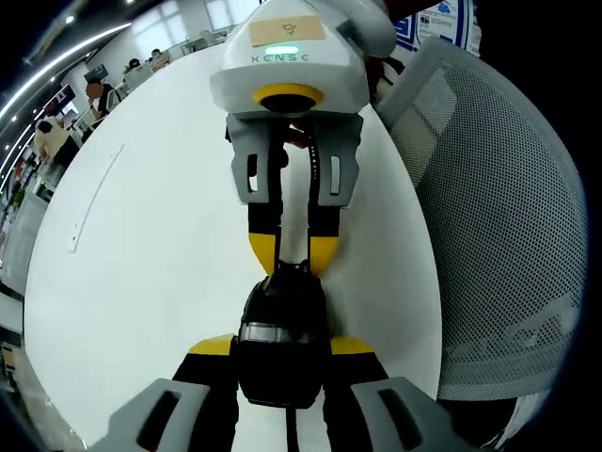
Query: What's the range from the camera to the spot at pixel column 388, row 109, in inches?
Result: 11.0 inches
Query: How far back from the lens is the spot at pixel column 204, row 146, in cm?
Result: 27.6 centimetres
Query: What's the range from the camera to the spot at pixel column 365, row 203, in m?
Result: 0.203 metres
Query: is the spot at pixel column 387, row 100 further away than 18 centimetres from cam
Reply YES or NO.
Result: YES
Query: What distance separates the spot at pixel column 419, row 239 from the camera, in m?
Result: 0.180 metres
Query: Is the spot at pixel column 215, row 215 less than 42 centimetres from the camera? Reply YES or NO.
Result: YES
